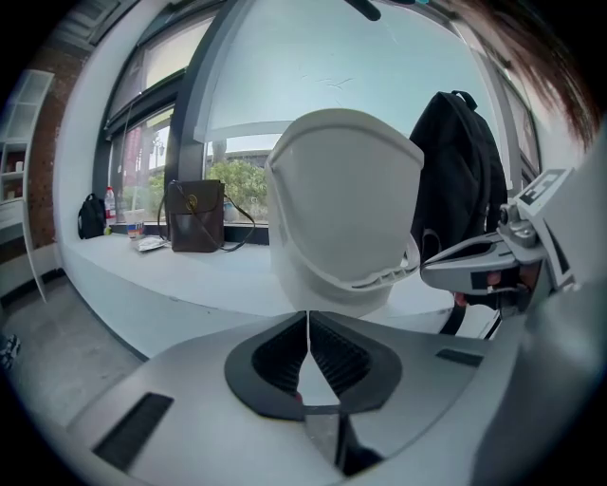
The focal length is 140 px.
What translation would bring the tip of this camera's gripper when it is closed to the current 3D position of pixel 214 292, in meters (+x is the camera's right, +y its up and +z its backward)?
(-0.138, -0.021, -0.071)

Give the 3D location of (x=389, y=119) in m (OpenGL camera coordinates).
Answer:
(0.298, 0.432, -0.370)

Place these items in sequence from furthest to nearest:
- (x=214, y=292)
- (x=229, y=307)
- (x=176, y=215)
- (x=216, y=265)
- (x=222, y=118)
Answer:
(x=222, y=118), (x=176, y=215), (x=216, y=265), (x=214, y=292), (x=229, y=307)

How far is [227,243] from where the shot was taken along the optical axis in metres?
0.400

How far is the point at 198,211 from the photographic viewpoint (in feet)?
1.013

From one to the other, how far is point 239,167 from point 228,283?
1.379 ft

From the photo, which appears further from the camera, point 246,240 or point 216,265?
point 246,240

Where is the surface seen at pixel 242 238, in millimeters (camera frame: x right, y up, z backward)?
(-186, 8, -407)

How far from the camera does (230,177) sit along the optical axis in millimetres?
456

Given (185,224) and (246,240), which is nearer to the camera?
(185,224)

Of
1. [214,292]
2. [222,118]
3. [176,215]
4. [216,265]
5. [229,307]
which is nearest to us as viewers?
[229,307]

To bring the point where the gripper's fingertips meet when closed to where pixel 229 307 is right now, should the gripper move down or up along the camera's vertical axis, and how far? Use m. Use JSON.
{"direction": "down", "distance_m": 0.029}

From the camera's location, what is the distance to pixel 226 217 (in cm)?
36.5

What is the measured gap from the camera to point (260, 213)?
19.20 inches

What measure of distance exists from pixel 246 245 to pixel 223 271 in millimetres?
159

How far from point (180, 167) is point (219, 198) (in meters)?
0.202

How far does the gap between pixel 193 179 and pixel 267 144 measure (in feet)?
0.928

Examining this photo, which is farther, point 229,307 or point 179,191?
point 179,191

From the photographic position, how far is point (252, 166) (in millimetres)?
449

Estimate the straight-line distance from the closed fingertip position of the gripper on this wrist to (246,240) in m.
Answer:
0.345

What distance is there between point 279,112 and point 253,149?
0.154 metres

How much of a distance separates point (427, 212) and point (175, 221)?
606 millimetres

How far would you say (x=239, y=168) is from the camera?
0.449 metres

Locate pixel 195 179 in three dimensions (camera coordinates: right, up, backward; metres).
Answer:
(-0.377, 0.213, -0.405)

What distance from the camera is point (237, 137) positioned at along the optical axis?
0.400m

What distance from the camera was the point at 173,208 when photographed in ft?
0.956
